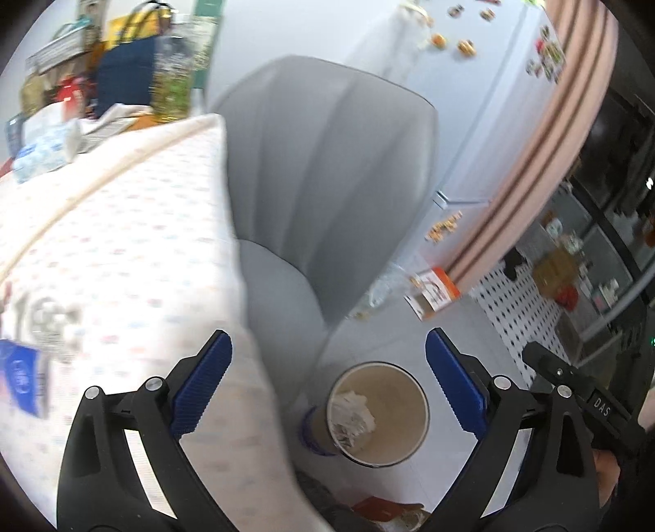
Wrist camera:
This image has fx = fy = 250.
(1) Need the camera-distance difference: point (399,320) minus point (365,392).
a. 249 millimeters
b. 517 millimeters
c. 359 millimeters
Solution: b. 517 millimeters
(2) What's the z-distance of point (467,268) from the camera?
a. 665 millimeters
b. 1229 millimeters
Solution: b. 1229 millimeters
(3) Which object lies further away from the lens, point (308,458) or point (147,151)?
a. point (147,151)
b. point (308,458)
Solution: b. point (308,458)
